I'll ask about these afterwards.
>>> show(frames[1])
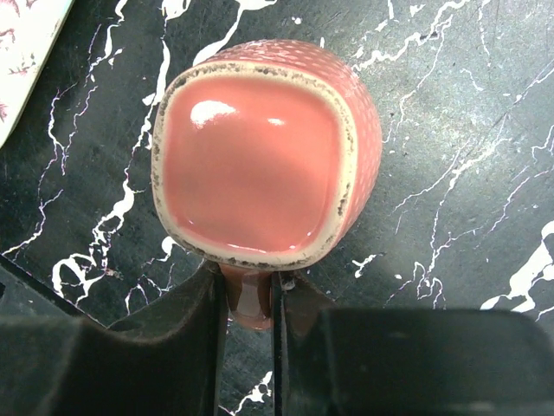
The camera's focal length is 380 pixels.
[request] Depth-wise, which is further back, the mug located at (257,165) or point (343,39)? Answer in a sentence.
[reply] Looking at the mug located at (257,165) and point (343,39), the one further back is point (343,39).
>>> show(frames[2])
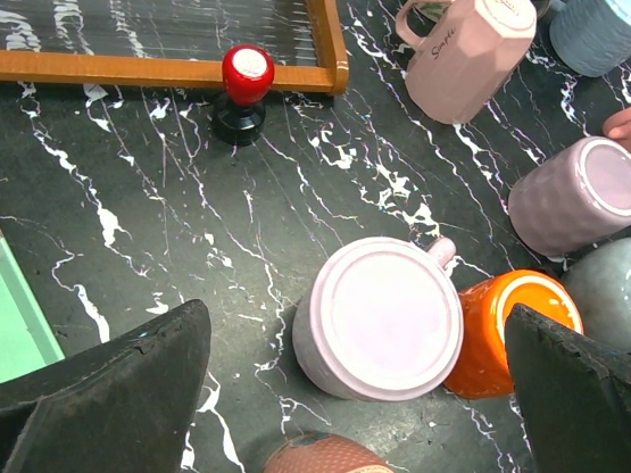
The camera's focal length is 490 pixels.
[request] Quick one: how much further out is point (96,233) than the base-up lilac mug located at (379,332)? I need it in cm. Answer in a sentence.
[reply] The depth gap between the base-up lilac mug located at (379,332) and the farther point (96,233) is 6.2 cm.
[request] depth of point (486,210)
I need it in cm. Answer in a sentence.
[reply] Point (486,210) is at a depth of 44.6 cm.
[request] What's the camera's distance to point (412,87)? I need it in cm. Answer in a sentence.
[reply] The estimated depth of point (412,87) from the camera is 46.3 cm.
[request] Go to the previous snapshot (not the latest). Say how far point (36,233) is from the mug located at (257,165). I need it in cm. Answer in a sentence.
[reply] Between point (36,233) and the mug located at (257,165), the distance is 19.4 cm.
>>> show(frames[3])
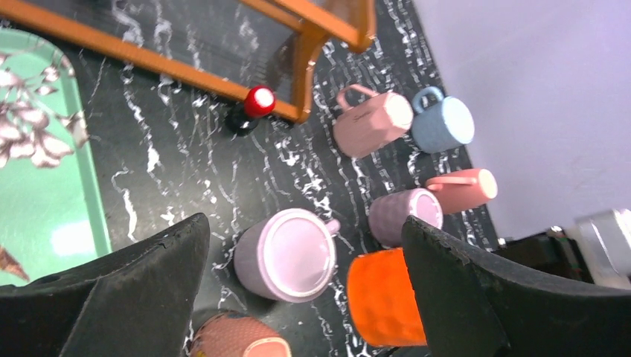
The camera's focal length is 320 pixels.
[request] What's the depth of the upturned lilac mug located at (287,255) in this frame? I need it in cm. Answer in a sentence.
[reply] The camera is separated from the upturned lilac mug located at (287,255) by 34.3 cm.
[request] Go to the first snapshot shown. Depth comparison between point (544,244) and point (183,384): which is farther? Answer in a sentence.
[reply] Measured from the camera, the farther of point (544,244) and point (183,384) is point (544,244).
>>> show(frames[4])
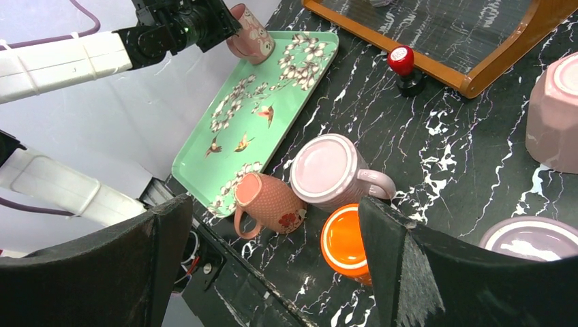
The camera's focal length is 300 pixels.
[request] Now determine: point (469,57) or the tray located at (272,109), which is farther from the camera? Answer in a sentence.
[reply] Given point (469,57) and the tray located at (272,109), the farther one from the lens is the tray located at (272,109).
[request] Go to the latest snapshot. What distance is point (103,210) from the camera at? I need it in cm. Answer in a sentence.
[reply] In camera coordinates, point (103,210) has a depth of 44.4 cm.
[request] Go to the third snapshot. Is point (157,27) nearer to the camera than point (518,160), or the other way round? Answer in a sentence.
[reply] Of point (518,160) and point (157,27), nearest the camera position is point (157,27).
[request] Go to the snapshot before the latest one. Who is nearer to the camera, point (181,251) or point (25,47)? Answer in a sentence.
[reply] Comparing point (181,251) with point (25,47), the nearer to the camera is point (181,251).
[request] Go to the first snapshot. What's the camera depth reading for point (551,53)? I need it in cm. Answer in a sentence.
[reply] Relative to the camera, point (551,53) sits at a depth of 16.4 cm.
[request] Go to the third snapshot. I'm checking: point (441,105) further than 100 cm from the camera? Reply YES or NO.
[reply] NO
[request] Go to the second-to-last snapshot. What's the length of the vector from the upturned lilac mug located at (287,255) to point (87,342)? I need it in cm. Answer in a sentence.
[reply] The segment joining the upturned lilac mug located at (287,255) and point (87,342) has a length of 28.0 cm.
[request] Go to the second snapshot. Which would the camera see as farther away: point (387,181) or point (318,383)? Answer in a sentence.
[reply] Comparing point (387,181) with point (318,383), the object at greater depth is point (387,181).
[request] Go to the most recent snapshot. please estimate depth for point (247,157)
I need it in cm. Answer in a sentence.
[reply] The picture puts point (247,157) at a depth of 62.1 cm.
